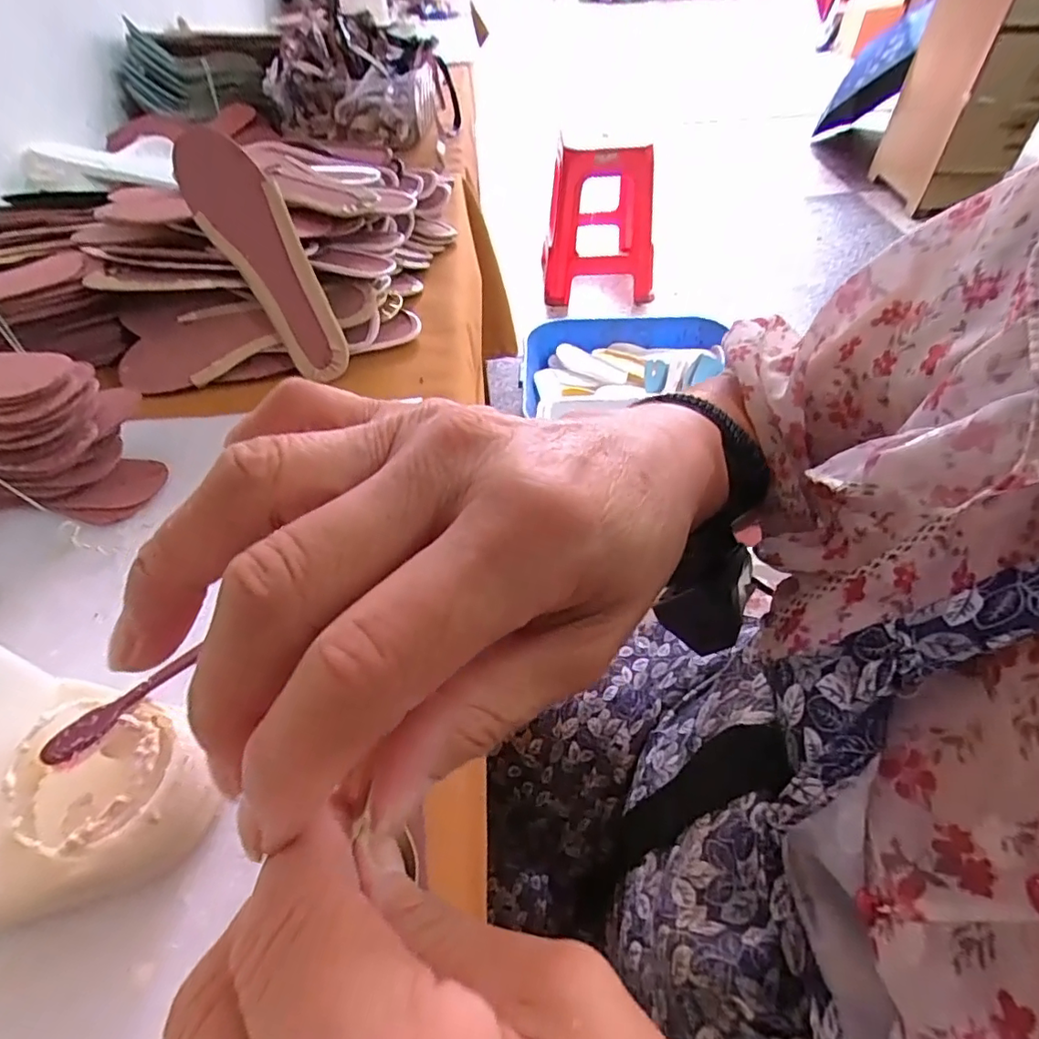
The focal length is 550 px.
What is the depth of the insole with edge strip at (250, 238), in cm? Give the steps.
Edge pixels: (183, 130), (347, 368)
Actual size: about 25.6 cm
Size in the image = sqrt((347 - 183)^2 + (368 - 130)^2) = 289 px
Depth = focal length * actual size / size in the image = 550 * 25.6 / 289 = 48.7 cm
